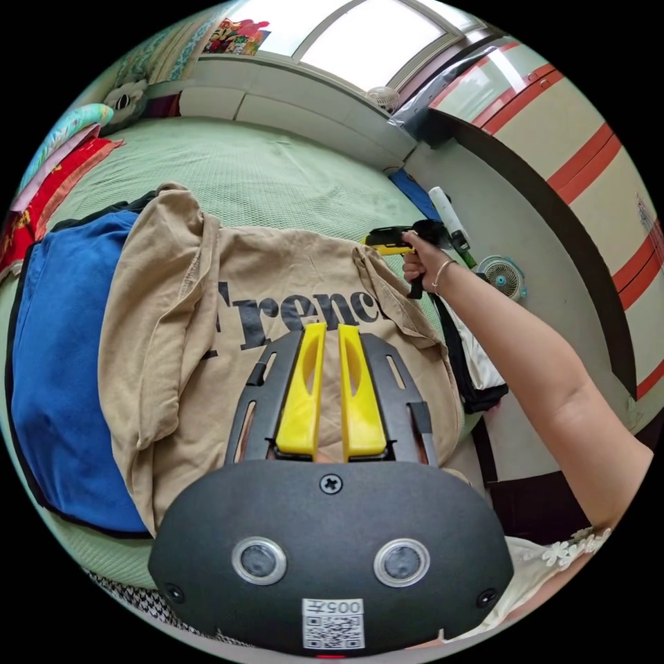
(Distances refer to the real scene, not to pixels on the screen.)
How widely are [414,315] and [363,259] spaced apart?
6.21 inches

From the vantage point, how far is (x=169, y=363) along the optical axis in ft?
0.397

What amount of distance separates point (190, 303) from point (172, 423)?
0.107m

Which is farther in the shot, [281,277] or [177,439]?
[281,277]

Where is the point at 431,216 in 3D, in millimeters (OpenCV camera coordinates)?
(608, -762, 1004)

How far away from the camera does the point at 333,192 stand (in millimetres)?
523

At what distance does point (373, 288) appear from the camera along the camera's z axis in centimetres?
37.2

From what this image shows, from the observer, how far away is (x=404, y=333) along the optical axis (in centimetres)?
36.1

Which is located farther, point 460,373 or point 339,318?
point 460,373

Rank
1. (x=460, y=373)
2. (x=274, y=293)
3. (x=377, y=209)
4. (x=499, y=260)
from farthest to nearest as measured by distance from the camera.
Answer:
1. (x=499, y=260)
2. (x=377, y=209)
3. (x=460, y=373)
4. (x=274, y=293)

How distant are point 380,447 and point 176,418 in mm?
152

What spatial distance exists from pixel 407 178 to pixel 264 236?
1.481 m

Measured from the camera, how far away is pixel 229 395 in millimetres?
178

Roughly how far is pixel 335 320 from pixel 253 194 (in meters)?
0.336

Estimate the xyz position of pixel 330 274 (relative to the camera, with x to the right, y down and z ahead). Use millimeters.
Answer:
(-8, -110, 333)

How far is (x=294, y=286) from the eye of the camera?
28.1 centimetres

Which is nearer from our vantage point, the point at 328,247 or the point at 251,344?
the point at 251,344

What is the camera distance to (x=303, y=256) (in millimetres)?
304

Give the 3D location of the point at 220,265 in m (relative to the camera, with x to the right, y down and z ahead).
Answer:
(-0.145, -0.089, 0.211)

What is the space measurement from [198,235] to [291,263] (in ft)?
0.475

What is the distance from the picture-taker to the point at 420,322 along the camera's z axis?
0.387 meters

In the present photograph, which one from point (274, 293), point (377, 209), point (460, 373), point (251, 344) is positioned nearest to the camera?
point (251, 344)

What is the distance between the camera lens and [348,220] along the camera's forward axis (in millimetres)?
461
